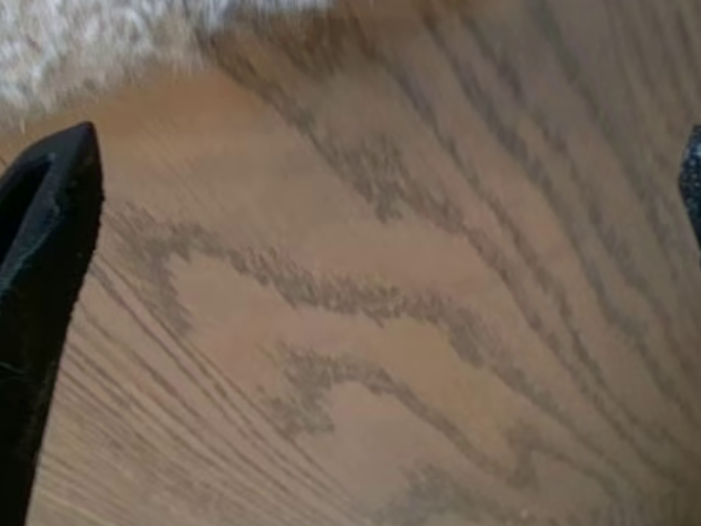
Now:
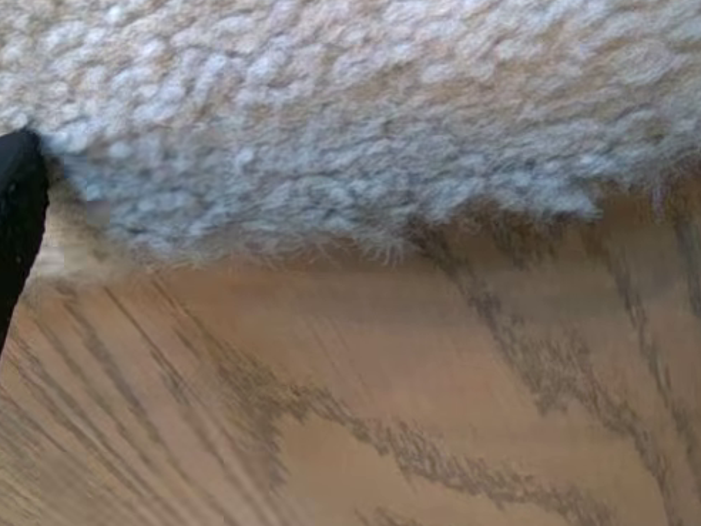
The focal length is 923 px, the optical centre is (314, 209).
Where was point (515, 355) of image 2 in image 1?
[341, 165]
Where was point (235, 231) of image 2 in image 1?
[69, 70]
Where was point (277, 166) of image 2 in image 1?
[82, 3]
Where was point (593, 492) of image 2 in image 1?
[453, 296]
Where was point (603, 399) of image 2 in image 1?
[428, 199]
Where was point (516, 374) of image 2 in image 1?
[348, 184]
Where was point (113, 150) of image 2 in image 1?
out of view
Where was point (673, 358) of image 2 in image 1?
[470, 149]
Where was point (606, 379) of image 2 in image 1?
[424, 179]
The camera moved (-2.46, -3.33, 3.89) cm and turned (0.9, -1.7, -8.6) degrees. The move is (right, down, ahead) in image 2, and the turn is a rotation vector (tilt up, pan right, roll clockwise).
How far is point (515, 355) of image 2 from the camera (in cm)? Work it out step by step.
In image 1: (341, 165)
Lens distortion: small
Without the rotation = (341, 165) rotated by (-0.9, 1.7, 8.6) degrees = (374, 186)
Shift in y = 186 - 355 = -169 px
Pixels from centre = 186 - 209 = -23 px
Depth = (focal length * move down - pixels from centre * move ahead) / shift = (923 * (-3.33) - (-23) * 3.89) / (-169) = (-3073.59 - (-89.47)) / (-169) = -2984.12 / (-169) = 17.7 cm
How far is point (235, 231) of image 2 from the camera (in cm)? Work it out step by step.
In image 1: (69, 70)
Lens distortion: small
Without the rotation = (69, 70) rotated by (-0.9, 1.7, 8.6) degrees = (121, 53)
Shift in y = 53 - 231 = -178 px
Pixels from centre = 53 - 209 = -156 px
Depth = (focal length * move down - pixels from centre * move ahead) / shift = (923 * (-3.33) - (-156) * 3.89) / (-178) = (-3073.59 - (-606.84)) / (-178) = -2466.75 / (-178) = 13.9 cm
